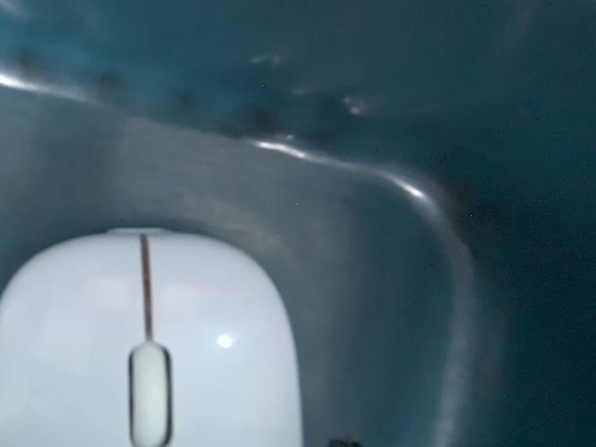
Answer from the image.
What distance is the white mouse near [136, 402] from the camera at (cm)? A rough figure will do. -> 7cm
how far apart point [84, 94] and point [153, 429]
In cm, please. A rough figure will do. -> 6cm
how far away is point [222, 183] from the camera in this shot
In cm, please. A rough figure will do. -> 10cm
